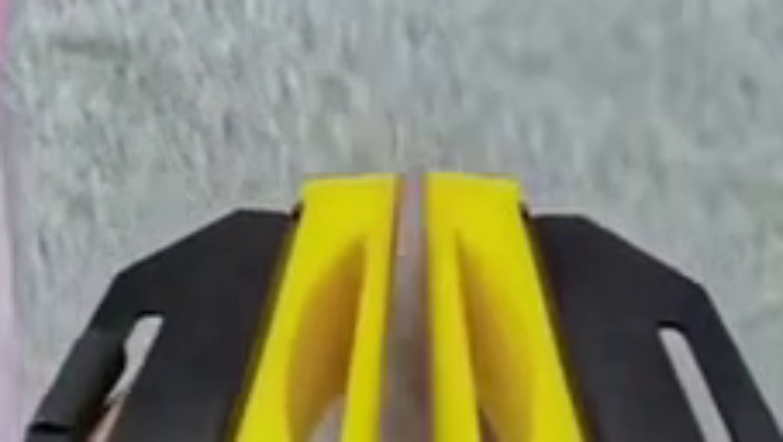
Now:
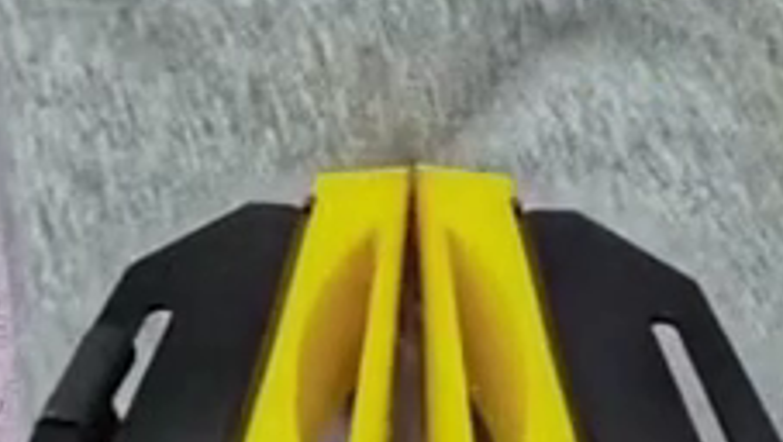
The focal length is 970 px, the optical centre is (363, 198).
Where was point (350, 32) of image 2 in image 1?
moved
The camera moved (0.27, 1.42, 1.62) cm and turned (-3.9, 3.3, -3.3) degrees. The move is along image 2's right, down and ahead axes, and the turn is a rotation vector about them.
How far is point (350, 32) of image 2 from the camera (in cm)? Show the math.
Same point in image 1: it moved, so can't triangulate
Depth by eye ≈ 22.1 cm
